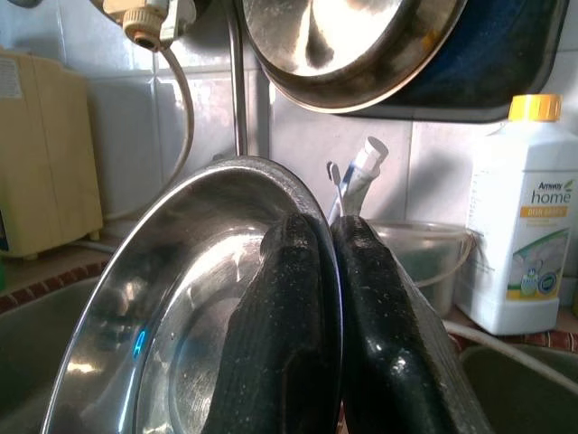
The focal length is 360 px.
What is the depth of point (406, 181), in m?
0.449
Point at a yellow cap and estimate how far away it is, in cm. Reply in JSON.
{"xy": [526, 108], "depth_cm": 33.0}
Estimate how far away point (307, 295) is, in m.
0.064
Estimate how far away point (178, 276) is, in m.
0.192
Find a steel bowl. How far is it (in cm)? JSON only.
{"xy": [139, 368], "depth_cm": 18.2}
